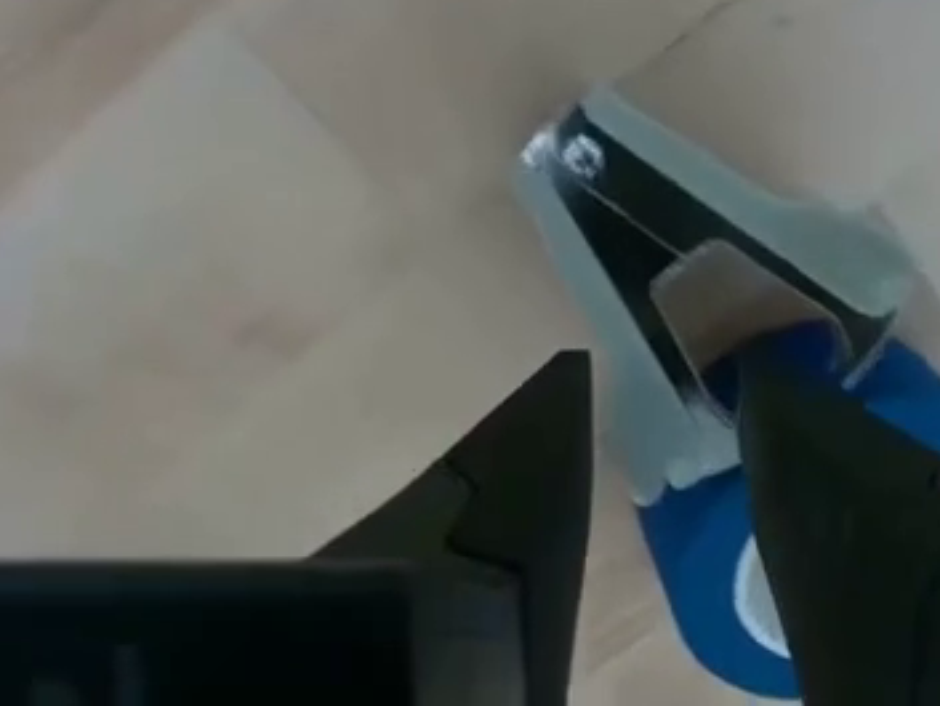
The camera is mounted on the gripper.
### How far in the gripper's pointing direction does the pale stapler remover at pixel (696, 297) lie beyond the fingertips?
30 mm

